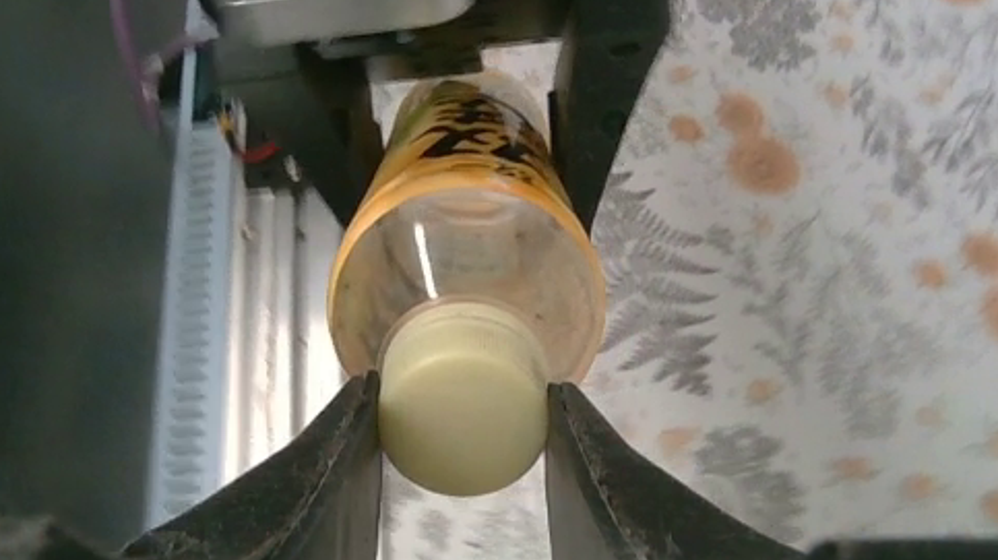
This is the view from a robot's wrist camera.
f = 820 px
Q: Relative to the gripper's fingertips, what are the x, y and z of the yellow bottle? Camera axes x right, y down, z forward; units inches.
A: 0.0, -1.5, 0.7
